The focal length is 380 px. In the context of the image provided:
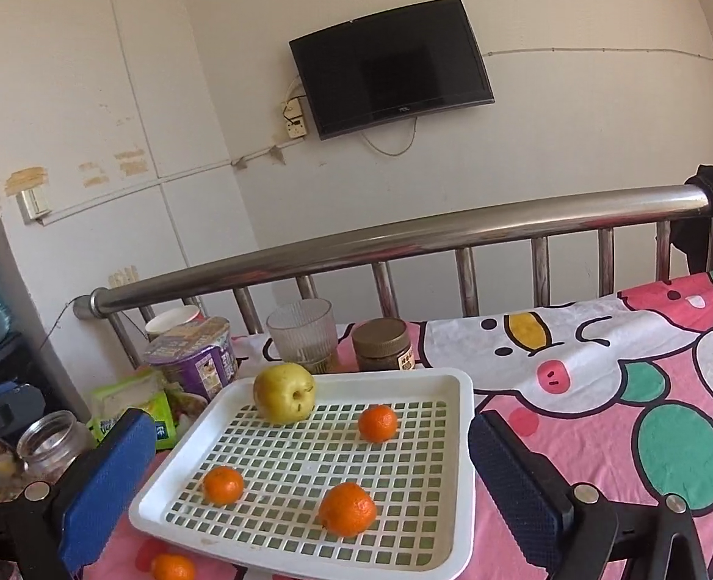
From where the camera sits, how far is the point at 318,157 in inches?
63.25

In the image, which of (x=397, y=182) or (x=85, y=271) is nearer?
(x=85, y=271)

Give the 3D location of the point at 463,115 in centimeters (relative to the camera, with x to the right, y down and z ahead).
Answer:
(46.1, -71.9, 139.9)

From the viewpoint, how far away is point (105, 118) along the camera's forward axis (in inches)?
37.61

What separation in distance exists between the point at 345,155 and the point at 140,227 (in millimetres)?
909

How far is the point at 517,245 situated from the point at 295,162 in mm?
1060

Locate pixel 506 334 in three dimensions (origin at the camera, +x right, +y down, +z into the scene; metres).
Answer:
(0.217, 0.060, 0.506)

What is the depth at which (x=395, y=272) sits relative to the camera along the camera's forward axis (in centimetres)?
172.2

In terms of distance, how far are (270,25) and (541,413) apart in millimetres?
1772

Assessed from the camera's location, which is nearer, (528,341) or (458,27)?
(528,341)

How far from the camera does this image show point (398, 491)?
0.969 feet

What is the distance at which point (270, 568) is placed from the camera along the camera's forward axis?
0.212m

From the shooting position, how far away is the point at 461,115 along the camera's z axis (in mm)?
1402

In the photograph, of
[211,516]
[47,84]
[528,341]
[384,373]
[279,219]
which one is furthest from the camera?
[279,219]

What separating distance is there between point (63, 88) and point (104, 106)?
18.0 cm

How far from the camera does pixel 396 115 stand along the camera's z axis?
1.398 meters

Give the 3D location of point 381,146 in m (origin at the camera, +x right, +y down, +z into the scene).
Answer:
(0.120, -0.610, 1.531)

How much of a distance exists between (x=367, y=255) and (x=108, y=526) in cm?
57.0

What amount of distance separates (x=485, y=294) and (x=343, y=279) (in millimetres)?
678

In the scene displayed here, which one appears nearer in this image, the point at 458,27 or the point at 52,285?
the point at 52,285

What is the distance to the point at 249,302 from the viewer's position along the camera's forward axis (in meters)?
0.721

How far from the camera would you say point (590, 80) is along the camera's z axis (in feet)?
3.920

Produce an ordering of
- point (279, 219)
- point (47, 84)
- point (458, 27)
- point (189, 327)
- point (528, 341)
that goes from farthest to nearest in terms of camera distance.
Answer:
point (279, 219) > point (458, 27) > point (47, 84) > point (189, 327) > point (528, 341)
